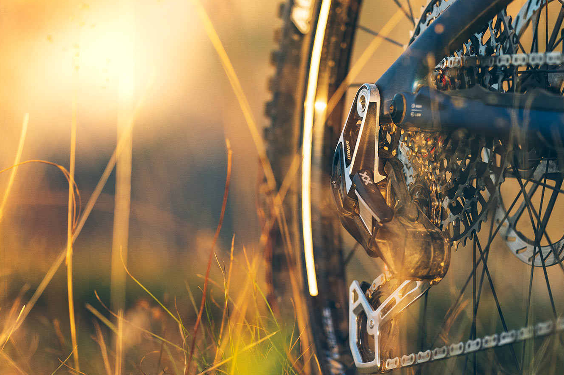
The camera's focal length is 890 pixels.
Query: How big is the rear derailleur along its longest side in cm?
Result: 22
